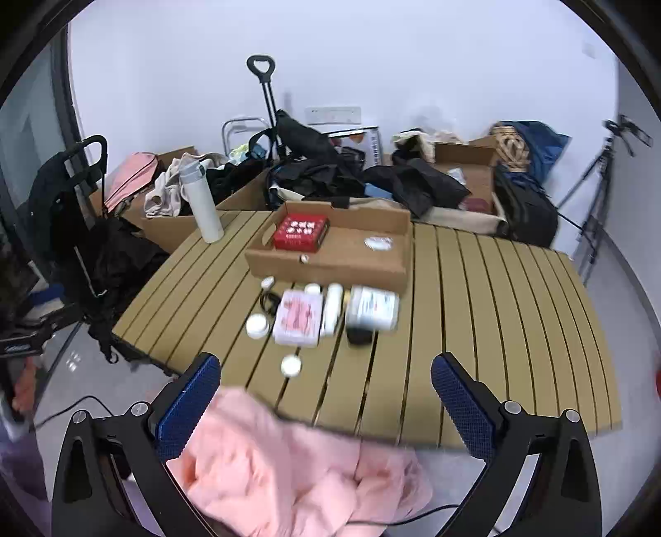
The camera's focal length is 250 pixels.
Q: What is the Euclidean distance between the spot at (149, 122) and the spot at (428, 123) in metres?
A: ~1.626 m
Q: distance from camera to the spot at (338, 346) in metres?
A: ~0.405 m
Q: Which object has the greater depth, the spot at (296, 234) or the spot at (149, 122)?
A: the spot at (149, 122)
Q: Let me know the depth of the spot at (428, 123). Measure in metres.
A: ~0.856 m
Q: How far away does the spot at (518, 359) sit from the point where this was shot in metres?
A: ~0.332 m
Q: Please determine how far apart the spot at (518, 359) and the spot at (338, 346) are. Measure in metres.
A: ~0.322 m
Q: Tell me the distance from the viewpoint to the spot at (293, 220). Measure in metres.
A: ~0.606 m
